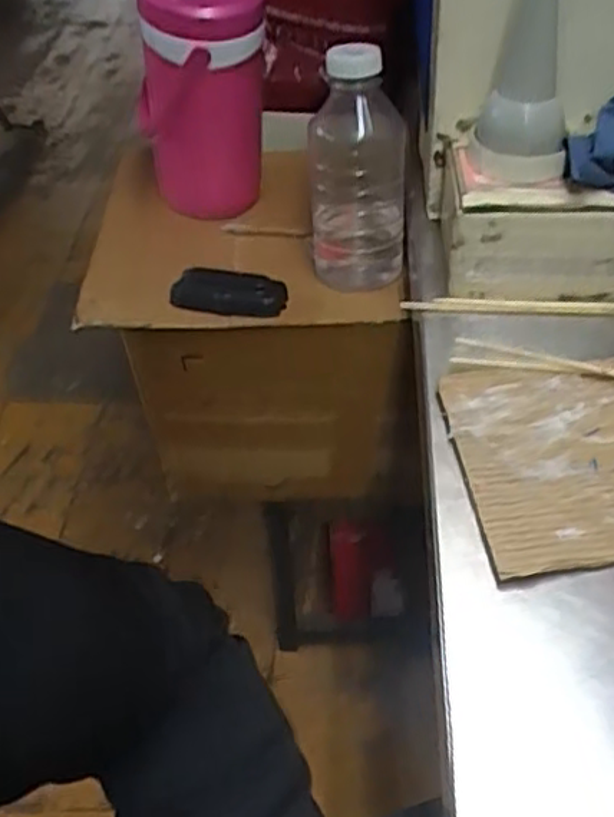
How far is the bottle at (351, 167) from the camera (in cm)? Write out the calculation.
Opposite edges: (355, 42), (355, 291)
Actual span ≈ 24.4 cm
Span in pixels = 291 - 42 = 249 px
Focal length ≈ 810 px
Depth = focal length * actual span / span in pixels = 810 * 24.4 / 249 = 79.4 cm
